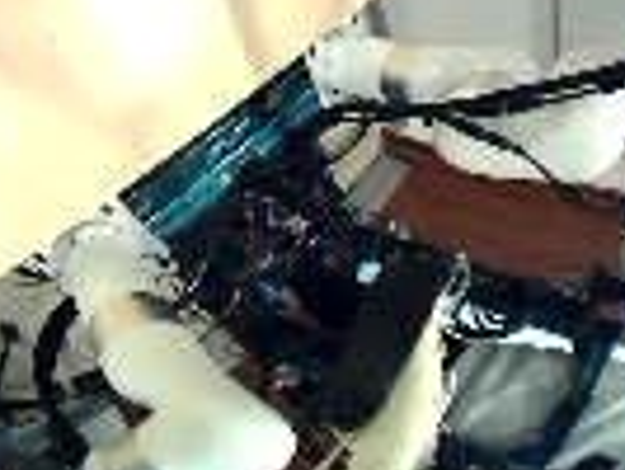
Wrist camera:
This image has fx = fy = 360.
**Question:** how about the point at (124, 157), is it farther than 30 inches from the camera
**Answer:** no

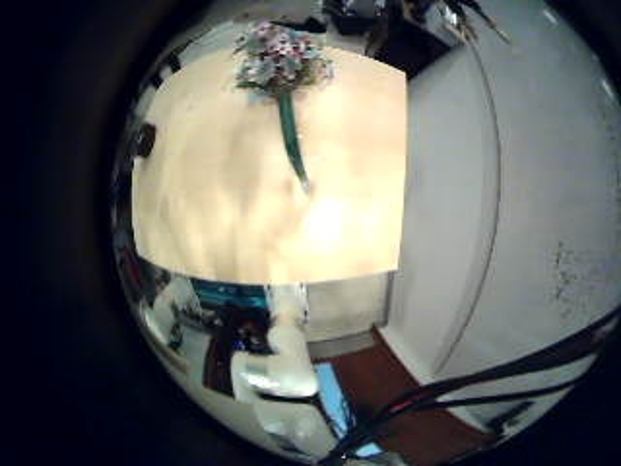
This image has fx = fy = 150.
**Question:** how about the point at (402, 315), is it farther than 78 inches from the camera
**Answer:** no

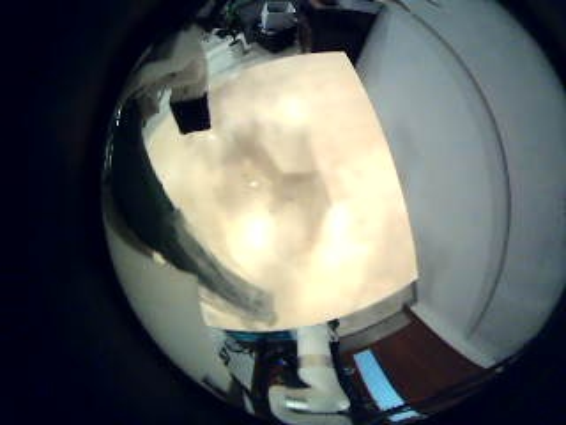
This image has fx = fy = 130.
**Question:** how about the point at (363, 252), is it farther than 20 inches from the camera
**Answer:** no

